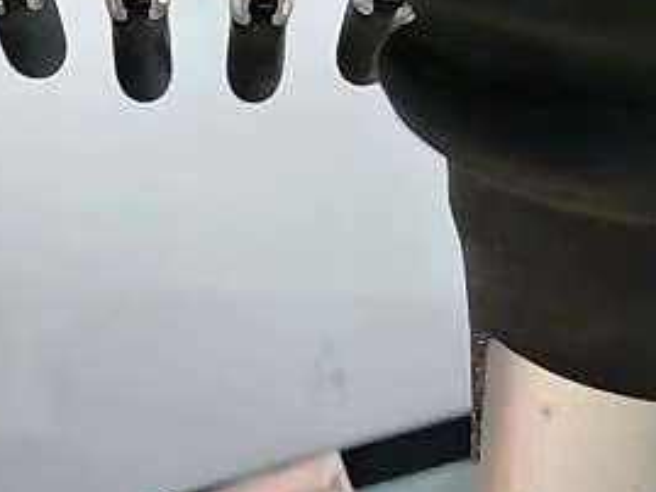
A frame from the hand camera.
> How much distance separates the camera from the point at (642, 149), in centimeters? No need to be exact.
7 cm.
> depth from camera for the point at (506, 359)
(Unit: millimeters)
100 mm.
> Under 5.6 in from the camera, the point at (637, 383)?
Yes.
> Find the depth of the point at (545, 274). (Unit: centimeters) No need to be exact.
9 cm.
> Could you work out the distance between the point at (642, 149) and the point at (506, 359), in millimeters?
41 mm.
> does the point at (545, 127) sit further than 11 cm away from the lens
No.
